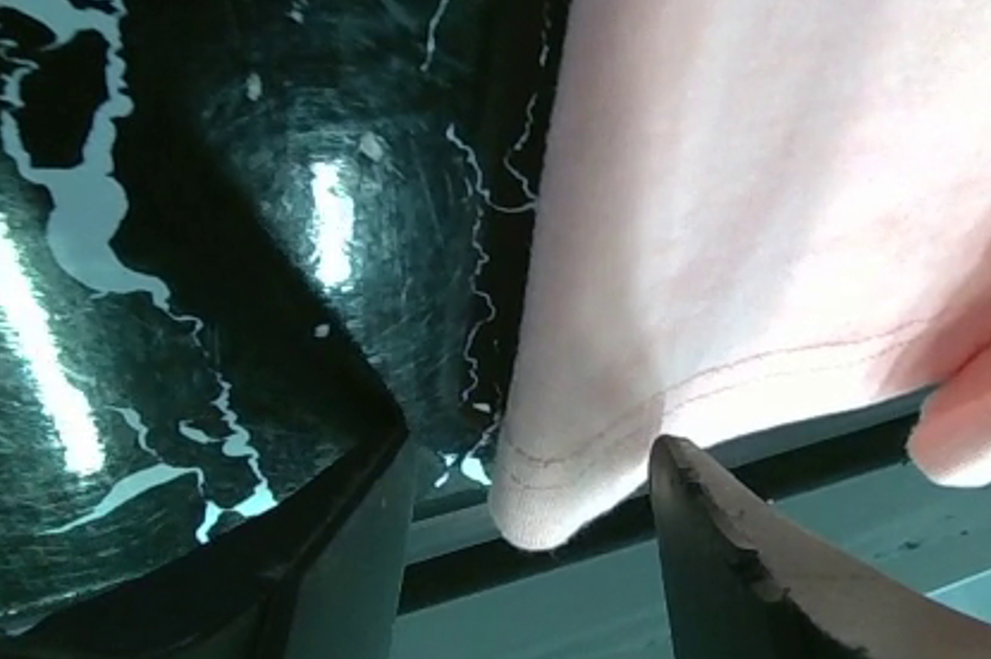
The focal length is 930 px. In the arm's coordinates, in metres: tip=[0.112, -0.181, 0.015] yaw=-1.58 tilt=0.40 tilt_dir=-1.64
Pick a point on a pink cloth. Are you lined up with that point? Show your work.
Pink cloth: at (930, 91)
Spot straight below the gripper: (526, 454)
Offset right in the image ≈ 0.057 m
Offset up in the image ≈ 0.054 m
Image right, in the arm's axes = (cos(yaw), sin(yaw)) = (cos(-1.58), sin(-1.58)) = (-0.009, -1.000)
Image up, in the arm's axes = (-sin(yaw), cos(yaw)) = (1.000, -0.009)
Move = offset right × image right + offset up × image up = 0.057 × (-0.009, -1.000) + 0.054 × (1.000, -0.009) = (0.053, -0.057) m
Target = tip + move = (0.112, -0.181) + (0.053, -0.057) = (0.165, -0.238) m
Distance to move = √(0.053² + (-0.057)²) = 0.078 m
Lined up (within 0.02 m)? 0.078 ≥ 0.02, so no
